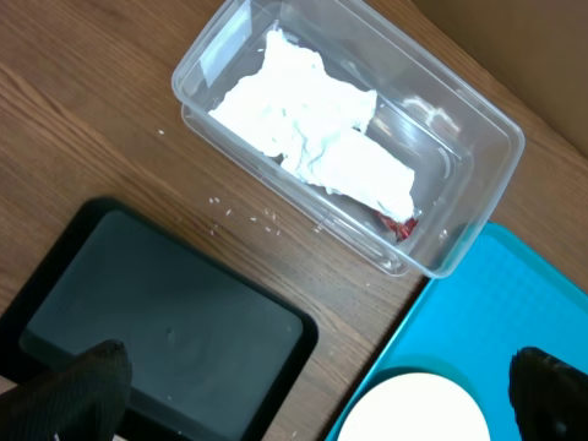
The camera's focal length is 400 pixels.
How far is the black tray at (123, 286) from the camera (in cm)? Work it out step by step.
Real size ≈ 28.3 cm
Edge pixels: (33, 273), (273, 415)
Apparent size = √((273 - 33)² + (415 - 273)²) = 279 px
Distance from the camera = focal length × real size / apparent size = 400 × 28.3 / 279 = 40.6 cm
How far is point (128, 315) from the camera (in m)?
0.41
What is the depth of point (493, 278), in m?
0.50
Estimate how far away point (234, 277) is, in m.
0.44
